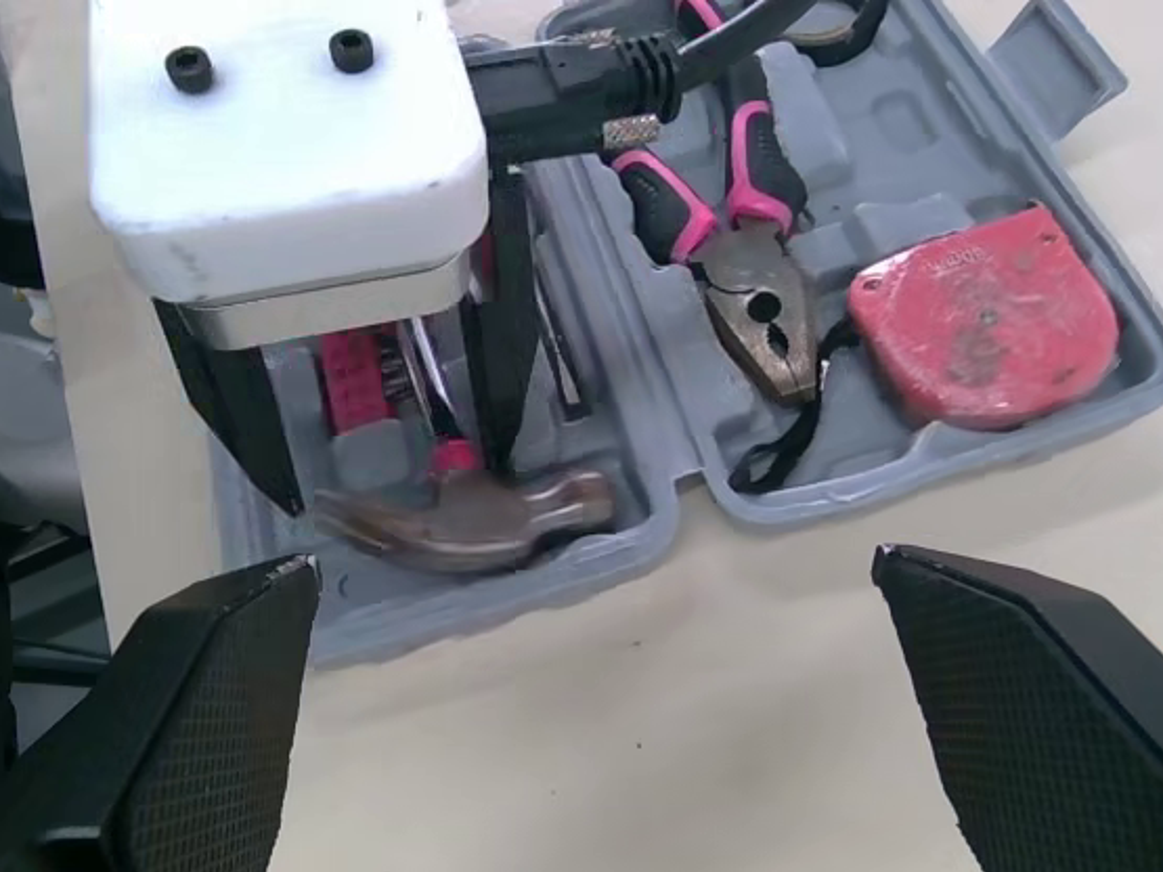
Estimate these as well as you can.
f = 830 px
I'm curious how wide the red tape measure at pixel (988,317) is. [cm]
5.9
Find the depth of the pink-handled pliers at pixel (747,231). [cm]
23.5
